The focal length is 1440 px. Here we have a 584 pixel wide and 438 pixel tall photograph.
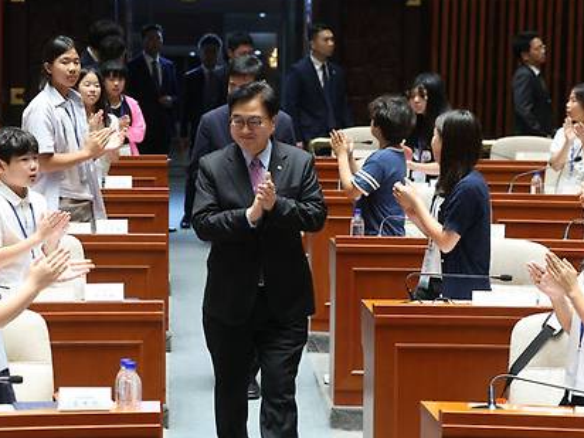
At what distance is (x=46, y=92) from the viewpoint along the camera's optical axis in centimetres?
663

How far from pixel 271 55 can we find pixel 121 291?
10.6 metres

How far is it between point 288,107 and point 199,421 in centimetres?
489

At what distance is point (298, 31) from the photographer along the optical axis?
15052 mm

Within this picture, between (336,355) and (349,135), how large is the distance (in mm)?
3679

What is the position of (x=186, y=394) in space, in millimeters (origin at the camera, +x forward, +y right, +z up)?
(6898, -506, -843)

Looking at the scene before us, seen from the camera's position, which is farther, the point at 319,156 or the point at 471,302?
the point at 319,156

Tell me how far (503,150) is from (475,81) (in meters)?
2.67

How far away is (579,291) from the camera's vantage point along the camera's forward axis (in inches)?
154

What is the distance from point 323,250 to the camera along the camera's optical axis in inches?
311

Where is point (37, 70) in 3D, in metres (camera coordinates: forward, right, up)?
(12.74, -2.25, 1.32)

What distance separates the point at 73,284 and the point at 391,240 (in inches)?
66.0

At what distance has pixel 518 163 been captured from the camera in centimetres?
975

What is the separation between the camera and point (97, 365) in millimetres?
5393

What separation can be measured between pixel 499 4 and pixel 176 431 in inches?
300

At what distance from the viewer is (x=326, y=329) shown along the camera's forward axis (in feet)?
26.1

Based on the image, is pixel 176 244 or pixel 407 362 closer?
pixel 407 362

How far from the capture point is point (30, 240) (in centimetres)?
486

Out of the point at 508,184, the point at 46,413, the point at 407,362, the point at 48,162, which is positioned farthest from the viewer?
the point at 508,184

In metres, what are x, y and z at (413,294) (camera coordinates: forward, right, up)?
(5.84, 0.49, -0.30)

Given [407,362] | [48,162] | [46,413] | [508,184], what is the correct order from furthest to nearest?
1. [508,184]
2. [48,162]
3. [407,362]
4. [46,413]

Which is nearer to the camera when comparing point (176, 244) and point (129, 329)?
point (129, 329)

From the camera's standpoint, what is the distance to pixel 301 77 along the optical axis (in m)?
10.9
